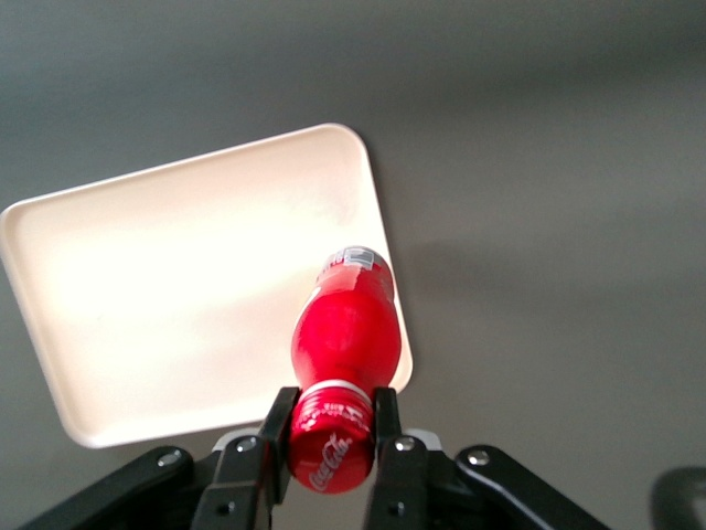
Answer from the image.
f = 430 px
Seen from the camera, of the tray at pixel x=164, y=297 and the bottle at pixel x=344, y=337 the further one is the tray.
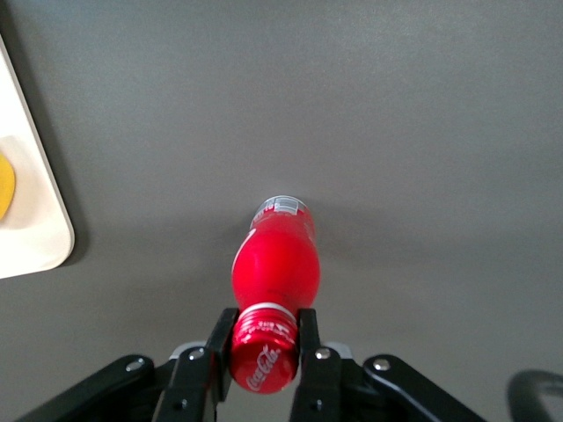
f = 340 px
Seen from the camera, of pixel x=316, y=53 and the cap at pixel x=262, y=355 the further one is pixel x=316, y=53.
